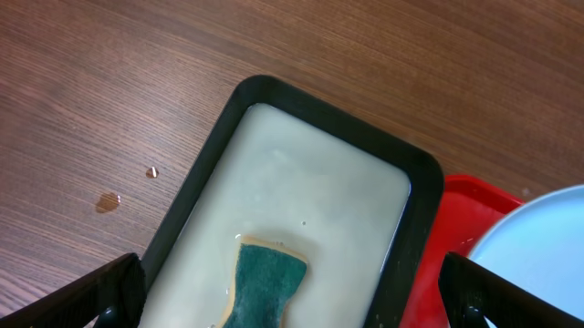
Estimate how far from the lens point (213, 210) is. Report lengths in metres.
about 0.251 m

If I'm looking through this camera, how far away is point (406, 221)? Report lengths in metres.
about 0.260 m

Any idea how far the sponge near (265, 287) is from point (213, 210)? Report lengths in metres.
about 0.077 m

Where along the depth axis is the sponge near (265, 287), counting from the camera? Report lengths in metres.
about 0.243 m

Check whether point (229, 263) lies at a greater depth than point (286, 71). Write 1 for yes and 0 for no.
0

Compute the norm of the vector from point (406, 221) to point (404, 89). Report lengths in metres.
about 0.134 m

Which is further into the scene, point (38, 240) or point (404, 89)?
point (404, 89)

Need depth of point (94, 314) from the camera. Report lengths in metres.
about 0.073 m

